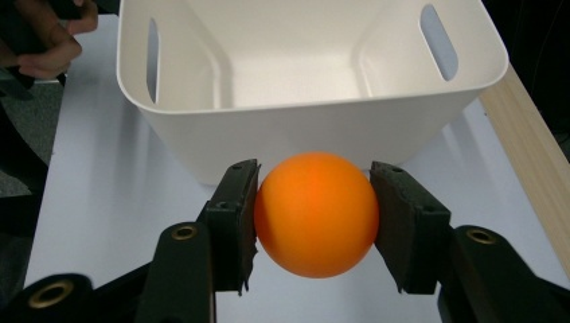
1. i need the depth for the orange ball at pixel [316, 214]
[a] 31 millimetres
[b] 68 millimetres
b
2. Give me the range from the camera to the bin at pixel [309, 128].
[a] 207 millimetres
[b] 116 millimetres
a
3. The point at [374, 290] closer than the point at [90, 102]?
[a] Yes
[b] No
a
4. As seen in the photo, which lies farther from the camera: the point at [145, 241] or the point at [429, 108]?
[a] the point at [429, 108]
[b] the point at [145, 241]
b
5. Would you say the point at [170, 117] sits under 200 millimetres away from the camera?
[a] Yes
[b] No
a
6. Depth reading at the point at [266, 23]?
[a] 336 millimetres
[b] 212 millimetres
a
